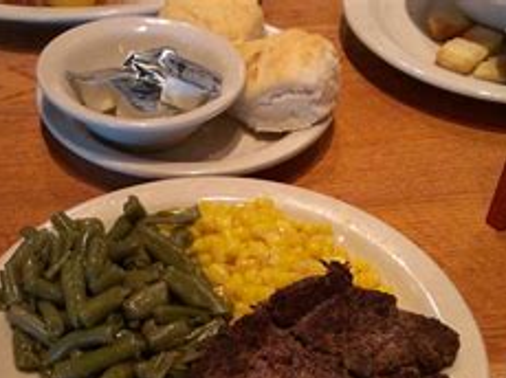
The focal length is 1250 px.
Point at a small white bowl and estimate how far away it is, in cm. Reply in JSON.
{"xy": [113, 56], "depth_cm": 75.0}
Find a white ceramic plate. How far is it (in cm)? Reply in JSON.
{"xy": [190, 152], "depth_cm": 72.1}
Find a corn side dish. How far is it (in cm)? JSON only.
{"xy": [265, 251], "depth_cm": 63.2}
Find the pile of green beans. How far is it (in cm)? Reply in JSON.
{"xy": [108, 321], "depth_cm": 59.2}
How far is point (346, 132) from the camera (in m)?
0.753
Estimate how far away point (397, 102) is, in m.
0.782
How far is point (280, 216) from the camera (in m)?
0.647
